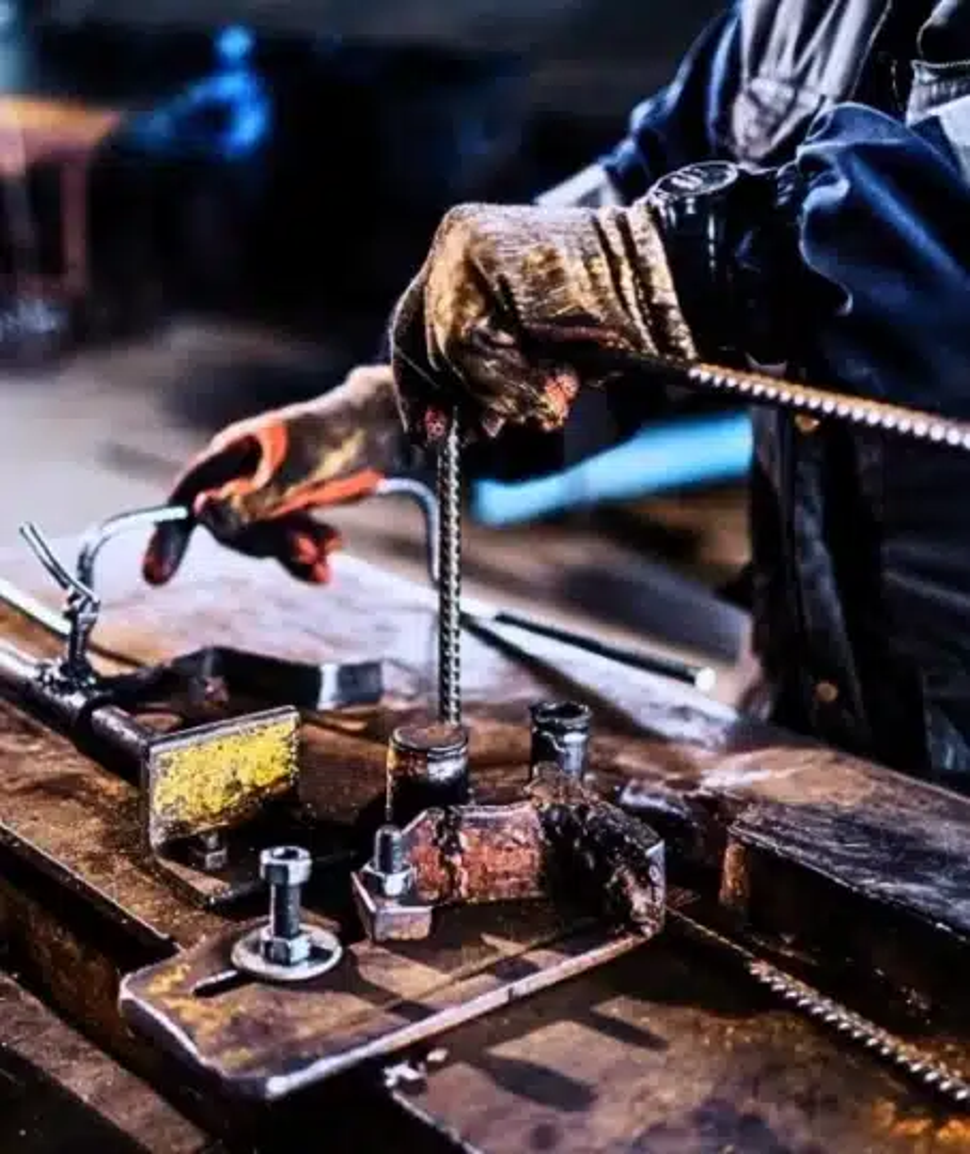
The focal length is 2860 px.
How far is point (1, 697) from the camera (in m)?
1.825
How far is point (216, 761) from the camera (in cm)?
157.0
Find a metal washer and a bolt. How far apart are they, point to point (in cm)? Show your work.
Metal washer: pixel (287, 973), depth ≈ 138.1 cm
Bolt: pixel (285, 892), depth ≈ 139.3 cm
Gap across the image ≈ 3.8 cm
Depth gap = 139.3 − 138.1 = 1.2 cm
Straight-line distance = √(gap across the image² + depth gap²) = √(3.8² + 1.2²) = 4.0 cm
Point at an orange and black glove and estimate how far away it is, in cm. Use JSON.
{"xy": [530, 315], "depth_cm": 159.0}
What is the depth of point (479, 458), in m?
2.095
